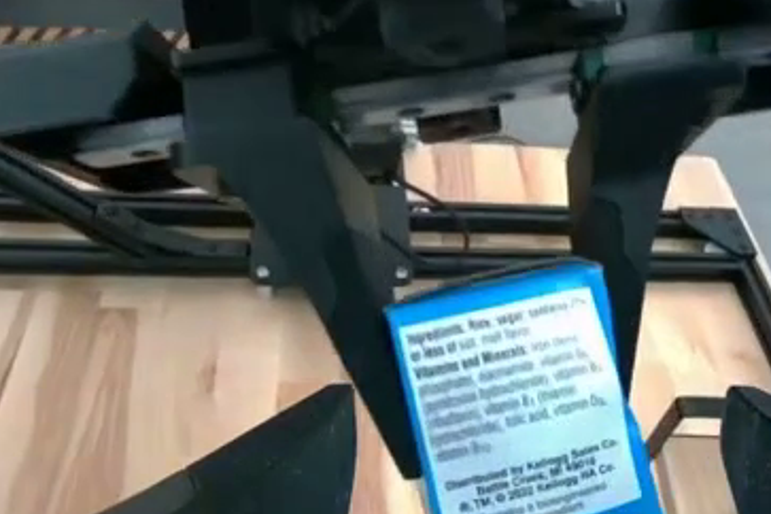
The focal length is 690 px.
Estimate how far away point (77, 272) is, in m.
0.522
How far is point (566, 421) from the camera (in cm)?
12.8
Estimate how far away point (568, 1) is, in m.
0.144
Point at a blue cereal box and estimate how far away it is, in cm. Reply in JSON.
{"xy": [544, 504], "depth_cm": 12.5}
